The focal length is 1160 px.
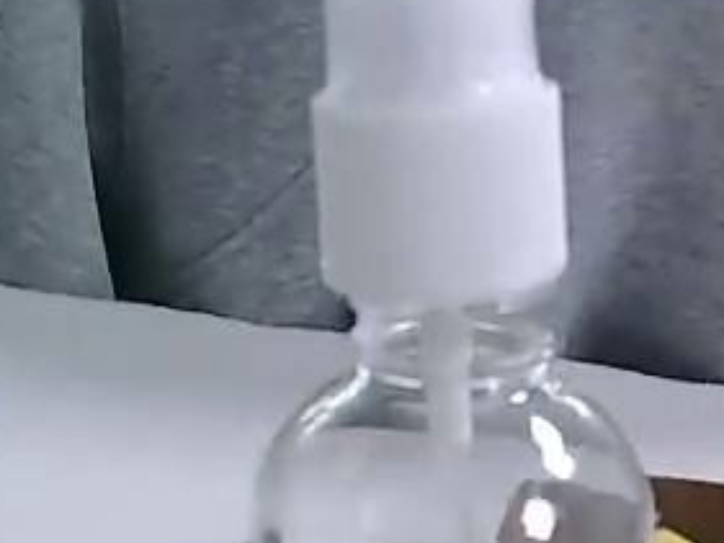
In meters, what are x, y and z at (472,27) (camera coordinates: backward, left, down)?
(-0.092, -0.009, -0.019)

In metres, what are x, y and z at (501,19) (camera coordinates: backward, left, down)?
(-0.093, -0.011, -0.020)

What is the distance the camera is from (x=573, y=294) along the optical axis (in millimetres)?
450

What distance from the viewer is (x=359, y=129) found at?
0.095m

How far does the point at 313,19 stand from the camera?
402mm

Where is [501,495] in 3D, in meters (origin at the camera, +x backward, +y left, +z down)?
(-0.104, -0.013, 0.020)

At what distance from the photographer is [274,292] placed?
45.3 centimetres

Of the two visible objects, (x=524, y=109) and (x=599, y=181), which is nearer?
(x=524, y=109)

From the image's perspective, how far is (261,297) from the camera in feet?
1.492

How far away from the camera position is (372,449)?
0.347 feet

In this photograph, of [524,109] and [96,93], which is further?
[96,93]

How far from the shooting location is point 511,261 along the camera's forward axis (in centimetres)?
9.8

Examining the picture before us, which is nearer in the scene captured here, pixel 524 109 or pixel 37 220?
pixel 524 109

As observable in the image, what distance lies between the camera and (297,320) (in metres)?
0.458

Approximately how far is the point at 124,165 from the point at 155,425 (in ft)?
0.368

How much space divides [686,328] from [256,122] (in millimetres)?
186

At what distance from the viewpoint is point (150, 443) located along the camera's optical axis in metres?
0.382

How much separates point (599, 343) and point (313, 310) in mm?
117

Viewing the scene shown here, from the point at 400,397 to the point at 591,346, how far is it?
1.223ft

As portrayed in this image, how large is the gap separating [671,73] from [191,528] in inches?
8.64

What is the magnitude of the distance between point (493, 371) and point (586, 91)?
30.9 cm
